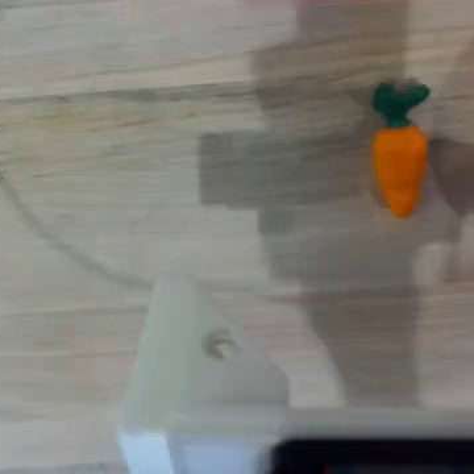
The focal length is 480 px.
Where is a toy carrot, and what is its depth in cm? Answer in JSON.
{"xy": [400, 142], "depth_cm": 25.5}
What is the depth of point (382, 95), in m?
0.261
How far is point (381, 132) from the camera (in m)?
0.264
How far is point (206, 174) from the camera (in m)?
0.292
